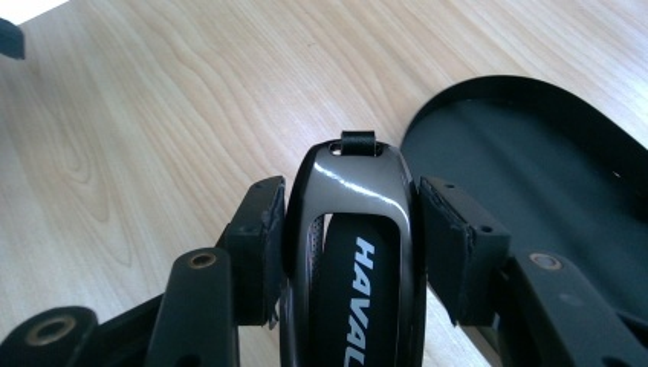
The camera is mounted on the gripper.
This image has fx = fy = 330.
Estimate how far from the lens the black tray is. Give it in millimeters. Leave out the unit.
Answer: 240
